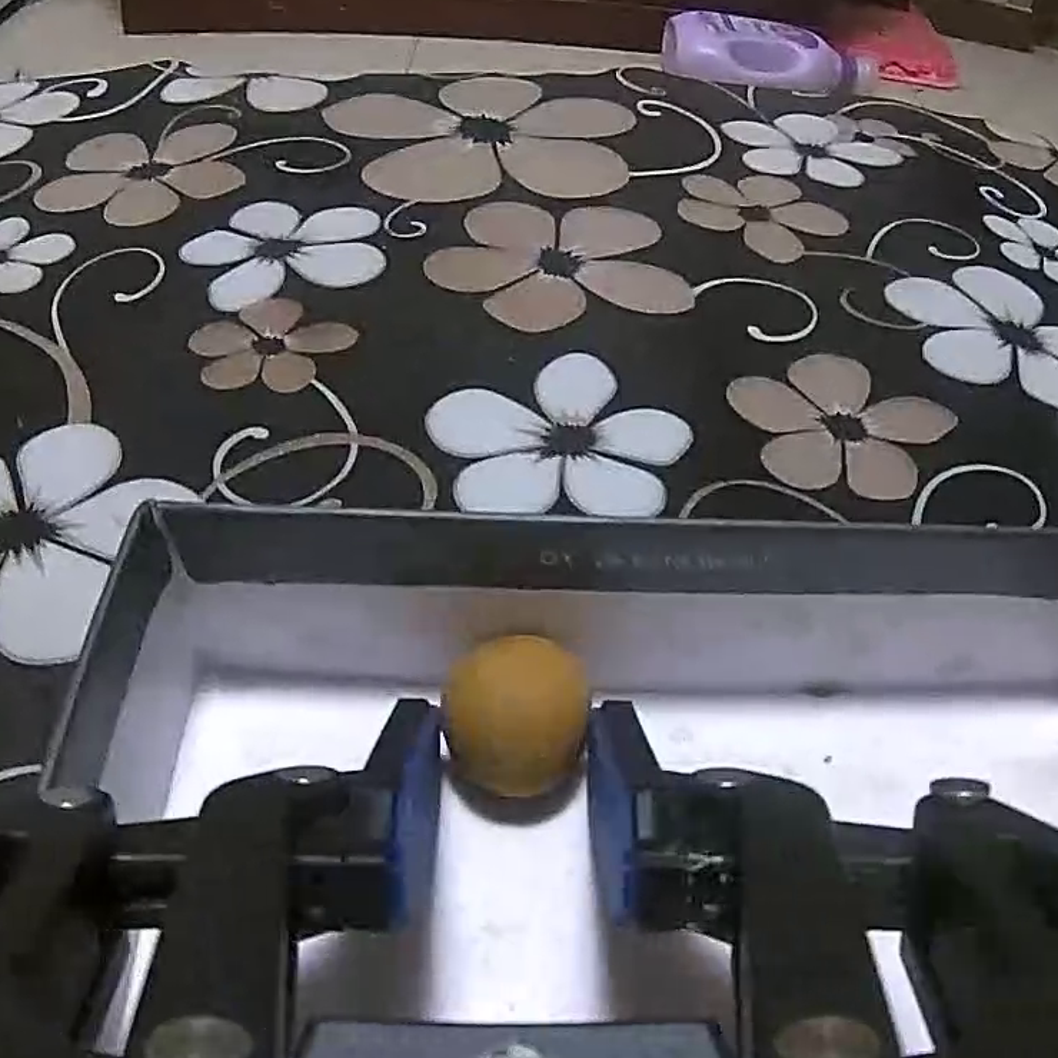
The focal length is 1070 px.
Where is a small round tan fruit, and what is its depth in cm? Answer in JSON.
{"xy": [518, 734], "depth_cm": 15.6}
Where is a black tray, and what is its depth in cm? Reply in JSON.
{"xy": [818, 562], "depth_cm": 16.5}
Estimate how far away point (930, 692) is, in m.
0.185
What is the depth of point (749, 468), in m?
0.236
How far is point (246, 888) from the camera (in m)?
0.082
